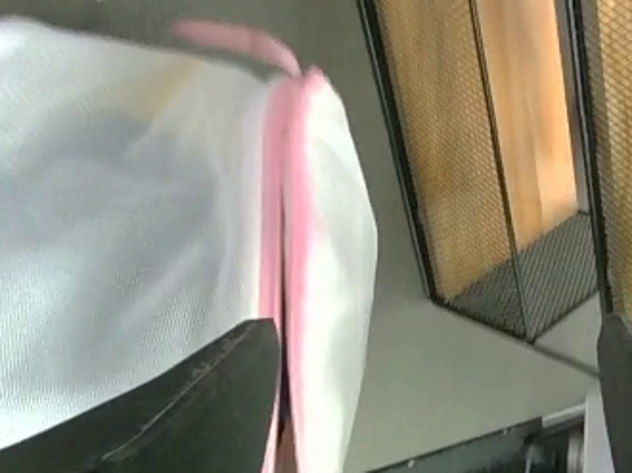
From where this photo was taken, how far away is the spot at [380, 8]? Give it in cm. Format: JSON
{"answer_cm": 42.6}
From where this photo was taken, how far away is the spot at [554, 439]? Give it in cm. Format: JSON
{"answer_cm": 23.7}
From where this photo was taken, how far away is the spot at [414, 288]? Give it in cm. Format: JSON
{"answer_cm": 50.7}
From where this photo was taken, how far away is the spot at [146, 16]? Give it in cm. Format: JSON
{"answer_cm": 36.9}
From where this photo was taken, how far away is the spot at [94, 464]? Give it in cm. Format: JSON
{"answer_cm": 8.2}
